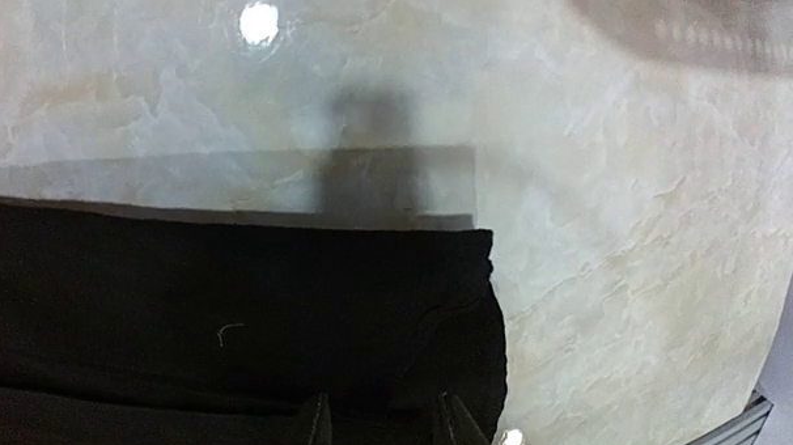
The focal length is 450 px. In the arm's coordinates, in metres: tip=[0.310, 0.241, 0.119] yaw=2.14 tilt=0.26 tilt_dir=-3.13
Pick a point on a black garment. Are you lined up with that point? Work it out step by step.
Black garment: at (221, 323)
Going straight down, the gripper lands at: (349, 267)
Gap right in the picture ≈ -0.057 m
Gap up in the picture ≈ -0.026 m
Picture right, in the arm's axes = (cos(yaw), sin(yaw)) = (cos(2.14), sin(2.14)) = (-0.539, 0.842)
Picture up, in the arm's axes = (-sin(yaw), cos(yaw)) = (-0.842, -0.539)
Move = gap right × picture right + gap up × picture up = -0.057 × (-0.539, 0.842) + (-0.026) × (-0.842, -0.539) = (0.053, -0.034) m
New position = tip + move = (0.310, 0.241) + (0.053, -0.034) = (0.363, 0.207) m
Length of the move = √(0.053² + (-0.034)²) = 0.063 m
Lined up (within 0.02 m)? 0.063 ≥ 0.02, so no
